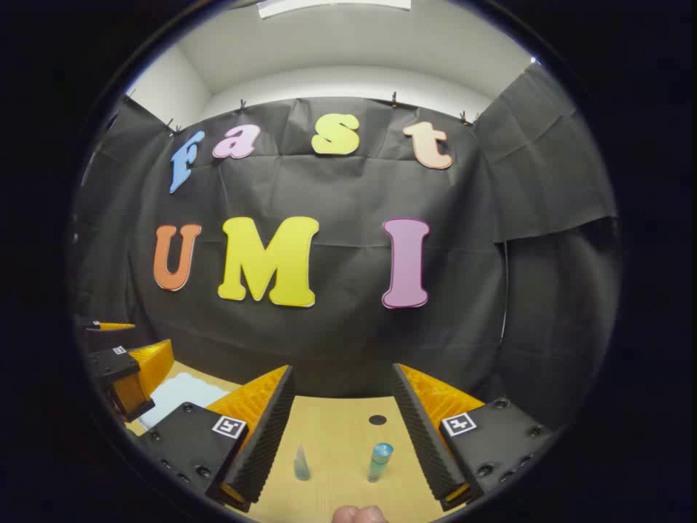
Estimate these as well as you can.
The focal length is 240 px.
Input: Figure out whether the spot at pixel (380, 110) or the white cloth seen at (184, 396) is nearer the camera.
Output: white cloth seen at (184, 396)
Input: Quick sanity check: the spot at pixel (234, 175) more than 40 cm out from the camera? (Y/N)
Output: Y
